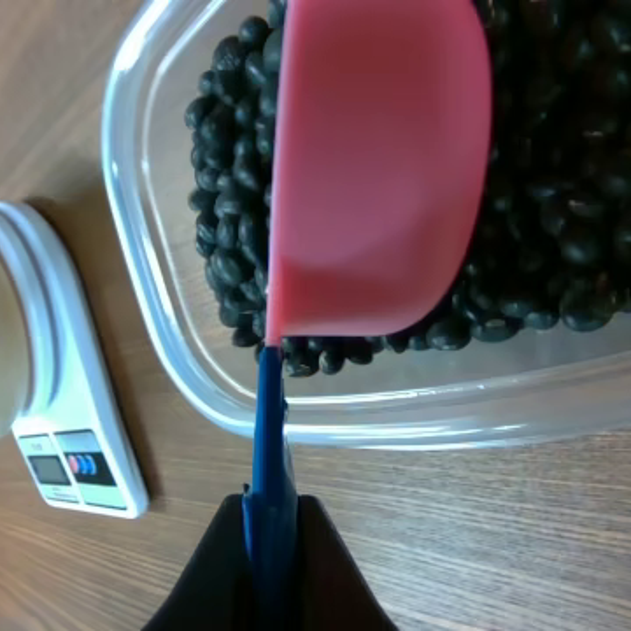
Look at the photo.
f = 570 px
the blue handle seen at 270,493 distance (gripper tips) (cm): 2
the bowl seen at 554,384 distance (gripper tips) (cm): 5
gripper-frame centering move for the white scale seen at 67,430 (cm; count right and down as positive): [-14, 15]
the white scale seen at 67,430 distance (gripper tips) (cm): 31
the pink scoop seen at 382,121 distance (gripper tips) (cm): 7
